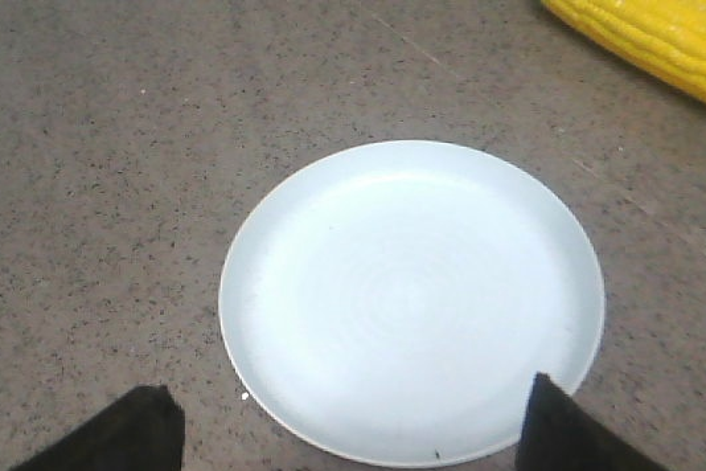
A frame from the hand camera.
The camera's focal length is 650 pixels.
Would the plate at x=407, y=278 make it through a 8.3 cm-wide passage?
No.
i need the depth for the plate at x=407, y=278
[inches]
13.1 in.
